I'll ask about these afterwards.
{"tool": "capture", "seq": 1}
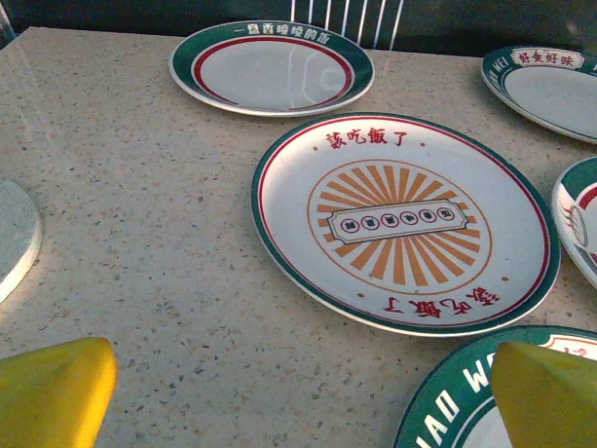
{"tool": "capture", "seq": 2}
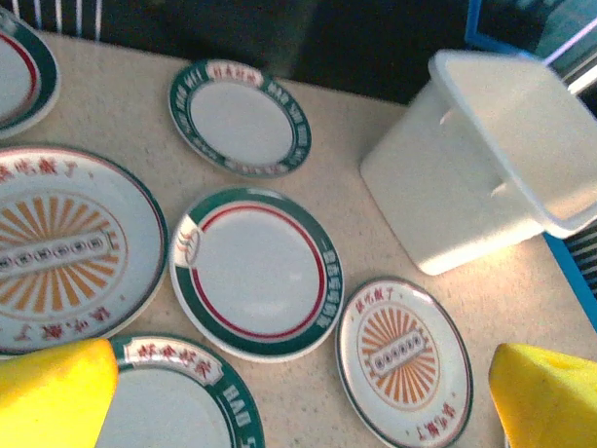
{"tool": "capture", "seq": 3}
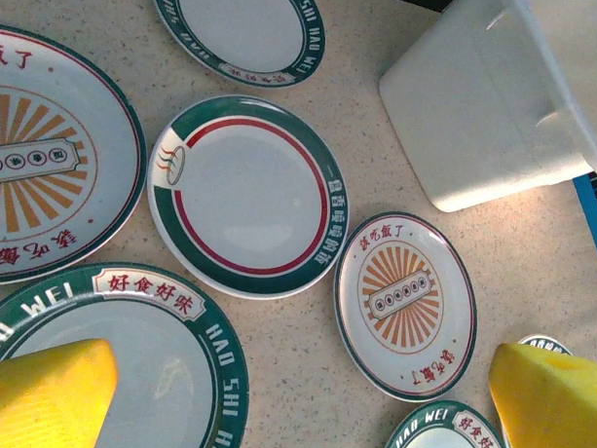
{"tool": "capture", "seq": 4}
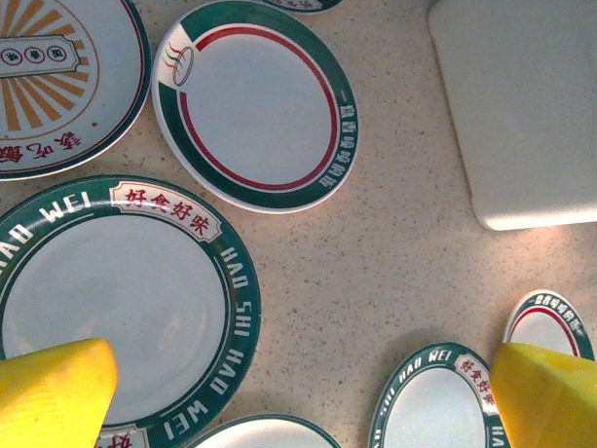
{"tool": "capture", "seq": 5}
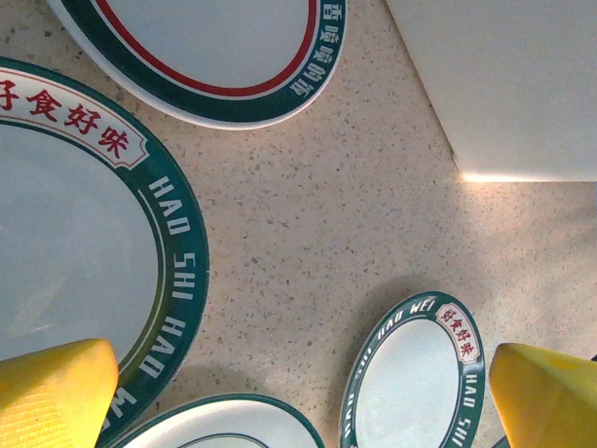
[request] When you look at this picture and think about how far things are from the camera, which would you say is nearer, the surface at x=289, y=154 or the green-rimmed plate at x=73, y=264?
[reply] The green-rimmed plate at x=73, y=264
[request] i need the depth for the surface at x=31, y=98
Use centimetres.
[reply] 16.0 centimetres
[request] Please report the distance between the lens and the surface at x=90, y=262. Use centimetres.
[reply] 18.1 centimetres
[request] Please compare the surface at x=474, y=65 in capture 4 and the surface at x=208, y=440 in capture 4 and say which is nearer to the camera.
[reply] The surface at x=208, y=440 in capture 4
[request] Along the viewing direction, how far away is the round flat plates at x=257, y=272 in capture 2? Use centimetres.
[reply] 37.9 centimetres
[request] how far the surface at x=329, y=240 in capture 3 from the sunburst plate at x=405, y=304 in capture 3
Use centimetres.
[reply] 11.1 centimetres
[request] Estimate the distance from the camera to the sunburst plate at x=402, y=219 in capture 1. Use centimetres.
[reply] 23.4 centimetres
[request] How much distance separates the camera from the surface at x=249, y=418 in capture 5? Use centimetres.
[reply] 22.3 centimetres
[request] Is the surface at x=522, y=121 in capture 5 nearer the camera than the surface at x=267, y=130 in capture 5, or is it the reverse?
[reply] The surface at x=267, y=130 in capture 5
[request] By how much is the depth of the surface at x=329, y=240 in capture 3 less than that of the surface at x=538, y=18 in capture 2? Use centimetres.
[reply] 23.1 centimetres
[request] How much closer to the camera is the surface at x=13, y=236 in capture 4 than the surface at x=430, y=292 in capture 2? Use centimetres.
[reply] 26.8 centimetres
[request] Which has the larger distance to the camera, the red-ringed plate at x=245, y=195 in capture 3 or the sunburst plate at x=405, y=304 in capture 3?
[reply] The sunburst plate
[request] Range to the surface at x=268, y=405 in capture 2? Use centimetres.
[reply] 32.7 centimetres
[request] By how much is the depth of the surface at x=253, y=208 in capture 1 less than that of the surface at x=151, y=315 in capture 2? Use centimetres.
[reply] 10.7 centimetres
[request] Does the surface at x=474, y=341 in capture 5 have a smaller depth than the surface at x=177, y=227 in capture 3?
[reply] No
